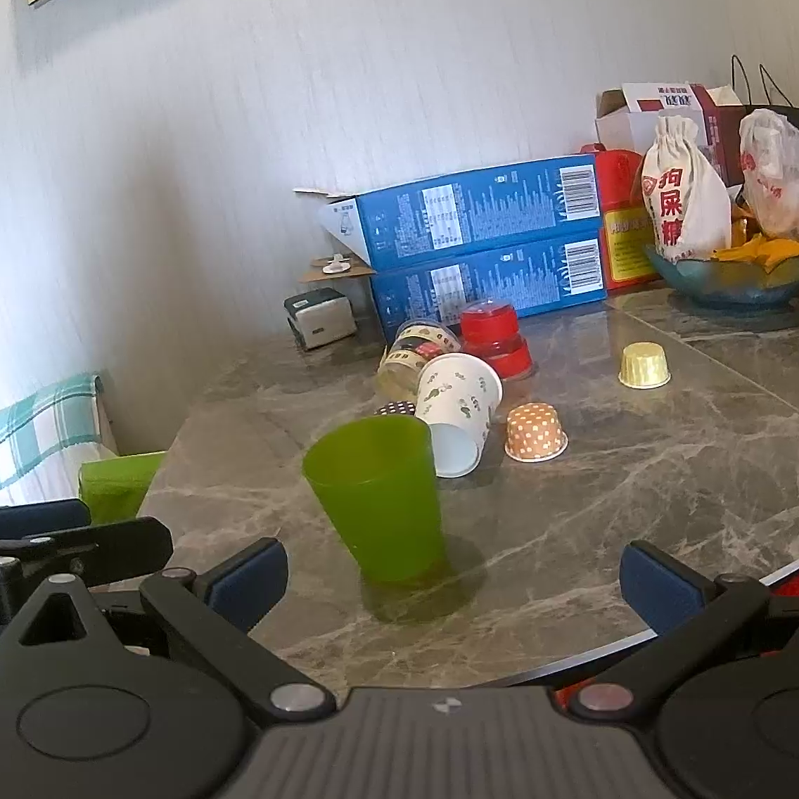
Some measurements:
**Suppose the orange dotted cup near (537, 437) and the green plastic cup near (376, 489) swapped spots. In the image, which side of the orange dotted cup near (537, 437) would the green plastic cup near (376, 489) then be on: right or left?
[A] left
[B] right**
B

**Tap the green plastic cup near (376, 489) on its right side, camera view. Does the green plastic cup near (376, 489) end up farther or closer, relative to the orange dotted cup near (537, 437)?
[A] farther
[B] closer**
A

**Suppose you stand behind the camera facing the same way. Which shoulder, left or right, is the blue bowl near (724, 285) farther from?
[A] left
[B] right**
A

